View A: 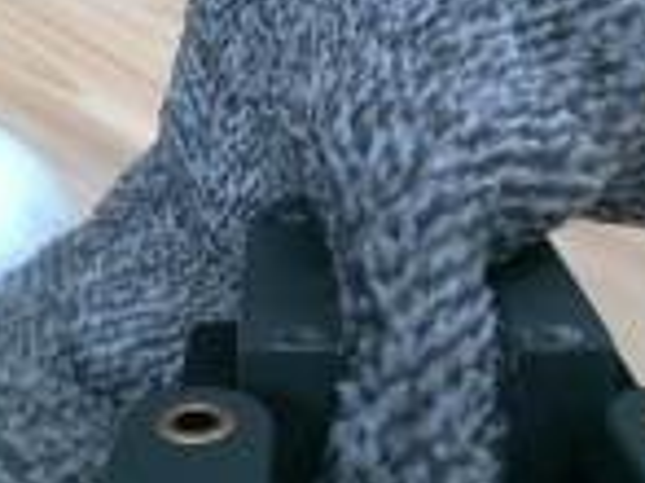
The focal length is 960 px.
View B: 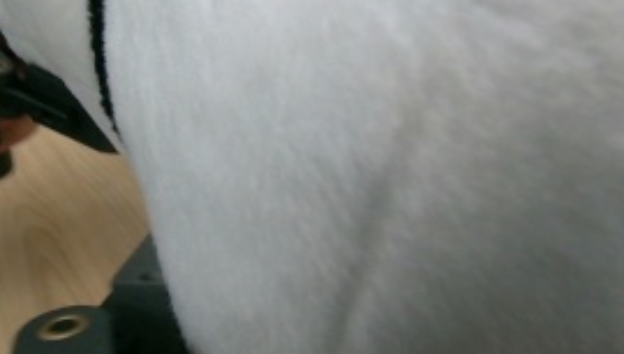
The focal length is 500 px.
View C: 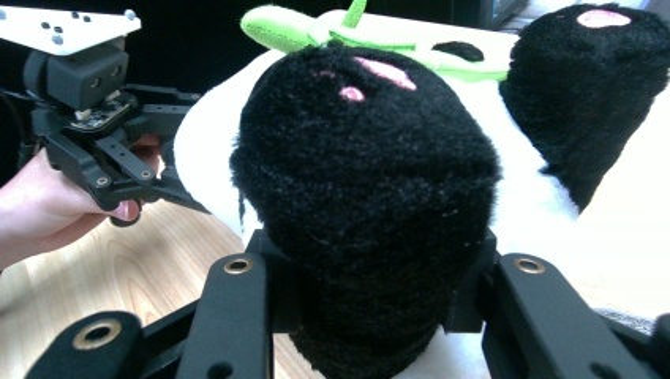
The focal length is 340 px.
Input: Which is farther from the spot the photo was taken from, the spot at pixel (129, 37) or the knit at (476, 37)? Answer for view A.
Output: the spot at pixel (129, 37)
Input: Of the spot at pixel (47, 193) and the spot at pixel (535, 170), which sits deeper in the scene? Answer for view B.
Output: the spot at pixel (47, 193)
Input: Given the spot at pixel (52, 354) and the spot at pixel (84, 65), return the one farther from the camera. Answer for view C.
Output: the spot at pixel (84, 65)
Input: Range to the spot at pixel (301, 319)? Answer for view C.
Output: 79 mm
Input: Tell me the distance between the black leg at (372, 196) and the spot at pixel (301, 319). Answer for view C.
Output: 38 mm
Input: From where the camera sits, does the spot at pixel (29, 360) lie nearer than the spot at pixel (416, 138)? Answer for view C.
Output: no
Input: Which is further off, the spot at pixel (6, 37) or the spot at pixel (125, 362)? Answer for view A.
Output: the spot at pixel (6, 37)
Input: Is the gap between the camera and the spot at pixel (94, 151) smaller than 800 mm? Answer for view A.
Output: yes
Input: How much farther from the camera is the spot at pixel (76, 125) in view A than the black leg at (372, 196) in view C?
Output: 285 mm
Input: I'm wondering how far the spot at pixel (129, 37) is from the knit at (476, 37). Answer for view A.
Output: 296 mm
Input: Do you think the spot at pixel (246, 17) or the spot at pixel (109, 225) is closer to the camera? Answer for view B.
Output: the spot at pixel (246, 17)
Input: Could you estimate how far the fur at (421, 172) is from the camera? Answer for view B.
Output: 45 mm
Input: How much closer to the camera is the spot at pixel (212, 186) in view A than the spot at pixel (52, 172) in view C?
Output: 114 mm
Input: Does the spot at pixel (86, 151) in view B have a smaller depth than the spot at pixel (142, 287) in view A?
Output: no
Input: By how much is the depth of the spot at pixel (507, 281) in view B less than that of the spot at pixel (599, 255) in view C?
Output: 169 mm
